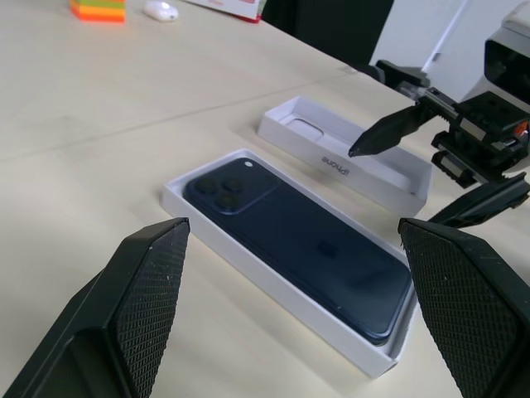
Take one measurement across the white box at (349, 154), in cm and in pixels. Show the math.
Actual span ≈ 18.1 cm
Endpoints: (267, 111), (428, 196)
Span in the image = √((428 - 267)² + (196 - 111)²) = 182 px
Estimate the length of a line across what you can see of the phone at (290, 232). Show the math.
Actual span ≈ 15.8 cm
Endpoints: (209, 172), (399, 312)
Span in the image = √((399 - 209)² + (312 - 172)²) = 236 px
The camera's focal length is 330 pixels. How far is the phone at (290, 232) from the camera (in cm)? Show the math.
Distance from the camera = focal length · actual span / span in the image = 330 · 15.8 / 236 = 22.1 cm
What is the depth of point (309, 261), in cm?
21.0
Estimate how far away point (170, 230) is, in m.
0.088
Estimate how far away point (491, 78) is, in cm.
19.7
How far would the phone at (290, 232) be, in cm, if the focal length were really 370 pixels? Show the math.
Distance from the camera = focal length · actual span / span in the image = 370 · 15.8 / 236 = 24.8 cm
